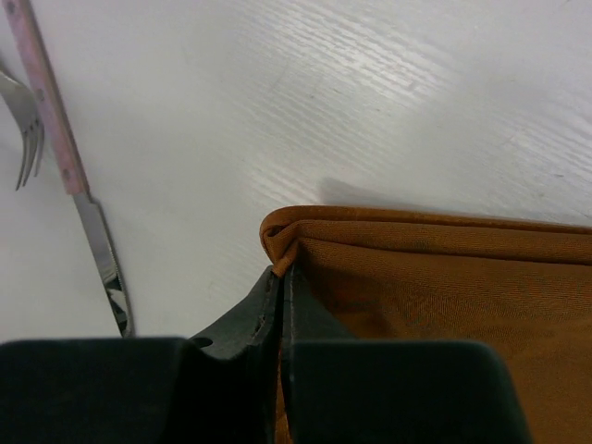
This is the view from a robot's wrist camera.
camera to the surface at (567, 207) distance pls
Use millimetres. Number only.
132
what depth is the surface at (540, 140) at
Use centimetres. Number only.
13.0
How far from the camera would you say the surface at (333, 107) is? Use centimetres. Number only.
15.4
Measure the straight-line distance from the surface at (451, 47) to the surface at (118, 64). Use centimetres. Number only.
16.2
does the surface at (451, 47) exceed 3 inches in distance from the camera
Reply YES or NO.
YES
